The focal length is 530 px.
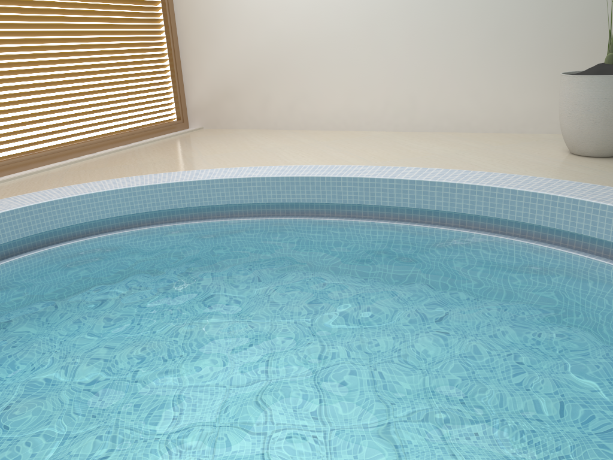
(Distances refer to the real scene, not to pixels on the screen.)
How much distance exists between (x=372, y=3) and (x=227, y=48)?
75.1 inches

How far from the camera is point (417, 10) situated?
549cm

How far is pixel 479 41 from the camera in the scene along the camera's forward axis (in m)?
5.34

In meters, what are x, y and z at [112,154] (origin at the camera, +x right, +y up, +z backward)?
(-2.06, 0.80, -5.63)

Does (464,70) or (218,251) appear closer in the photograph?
(218,251)

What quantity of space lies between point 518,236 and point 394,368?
1.71 m

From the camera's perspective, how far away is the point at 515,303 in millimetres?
2573

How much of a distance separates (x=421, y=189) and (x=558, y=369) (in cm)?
177

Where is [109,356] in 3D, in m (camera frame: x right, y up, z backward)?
(-0.86, -0.55, -2.32)

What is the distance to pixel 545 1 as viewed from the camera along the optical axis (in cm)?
499

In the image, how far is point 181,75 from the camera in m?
6.94

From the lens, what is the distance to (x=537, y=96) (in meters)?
5.28

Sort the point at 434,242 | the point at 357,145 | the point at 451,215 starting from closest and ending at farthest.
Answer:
the point at 434,242, the point at 451,215, the point at 357,145

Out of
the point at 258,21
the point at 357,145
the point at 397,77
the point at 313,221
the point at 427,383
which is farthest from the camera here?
the point at 258,21

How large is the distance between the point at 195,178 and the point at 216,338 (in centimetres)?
184

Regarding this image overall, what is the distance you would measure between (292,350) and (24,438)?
1.04 m

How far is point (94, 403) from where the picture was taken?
201 centimetres

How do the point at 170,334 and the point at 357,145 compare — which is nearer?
the point at 170,334

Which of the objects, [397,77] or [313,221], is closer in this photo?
[313,221]

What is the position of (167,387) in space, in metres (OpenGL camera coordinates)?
(-0.55, -0.62, -2.08)

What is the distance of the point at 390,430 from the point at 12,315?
206 centimetres

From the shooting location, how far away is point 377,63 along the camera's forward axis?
230 inches

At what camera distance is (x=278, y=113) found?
21.5 feet
